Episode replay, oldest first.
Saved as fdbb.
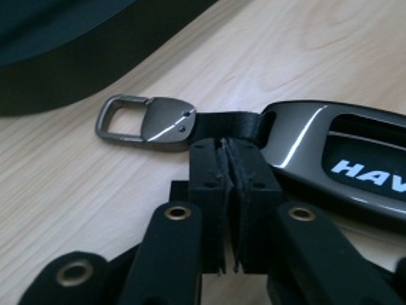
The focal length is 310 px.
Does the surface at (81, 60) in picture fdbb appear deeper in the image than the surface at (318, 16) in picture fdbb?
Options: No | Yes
No
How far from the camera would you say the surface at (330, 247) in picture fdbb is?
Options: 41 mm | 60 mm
60 mm
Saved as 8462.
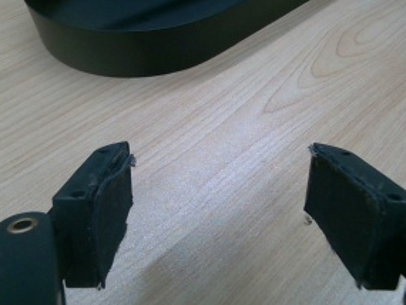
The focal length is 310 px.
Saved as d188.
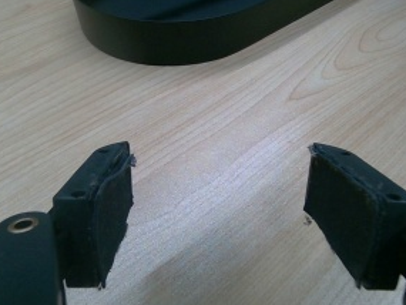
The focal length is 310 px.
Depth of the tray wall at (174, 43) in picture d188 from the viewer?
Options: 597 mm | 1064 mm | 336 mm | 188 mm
188 mm
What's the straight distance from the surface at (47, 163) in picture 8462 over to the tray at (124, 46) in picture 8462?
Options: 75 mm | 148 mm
75 mm
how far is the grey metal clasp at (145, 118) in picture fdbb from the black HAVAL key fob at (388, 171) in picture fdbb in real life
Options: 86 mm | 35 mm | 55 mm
86 mm
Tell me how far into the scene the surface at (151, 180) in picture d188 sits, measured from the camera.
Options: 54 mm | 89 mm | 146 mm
146 mm
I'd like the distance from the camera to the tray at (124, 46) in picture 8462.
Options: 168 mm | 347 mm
168 mm
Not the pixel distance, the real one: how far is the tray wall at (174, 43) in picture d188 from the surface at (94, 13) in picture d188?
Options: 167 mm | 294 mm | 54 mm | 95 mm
54 mm
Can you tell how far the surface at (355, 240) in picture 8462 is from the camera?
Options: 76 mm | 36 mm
76 mm
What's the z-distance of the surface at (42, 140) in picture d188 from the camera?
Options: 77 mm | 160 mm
160 mm
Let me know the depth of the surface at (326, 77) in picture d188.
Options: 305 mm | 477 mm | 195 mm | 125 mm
195 mm
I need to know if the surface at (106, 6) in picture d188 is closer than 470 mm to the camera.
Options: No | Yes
Yes
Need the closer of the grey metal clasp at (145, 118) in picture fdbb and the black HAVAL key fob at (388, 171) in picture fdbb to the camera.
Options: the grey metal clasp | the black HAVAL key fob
the black HAVAL key fob
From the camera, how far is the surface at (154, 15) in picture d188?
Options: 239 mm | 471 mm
239 mm
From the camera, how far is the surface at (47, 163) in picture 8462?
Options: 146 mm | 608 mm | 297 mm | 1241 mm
146 mm
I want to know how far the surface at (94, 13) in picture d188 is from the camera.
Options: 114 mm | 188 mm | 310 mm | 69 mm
188 mm
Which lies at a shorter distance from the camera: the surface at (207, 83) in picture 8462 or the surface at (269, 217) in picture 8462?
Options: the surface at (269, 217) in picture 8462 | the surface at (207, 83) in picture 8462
the surface at (269, 217) in picture 8462
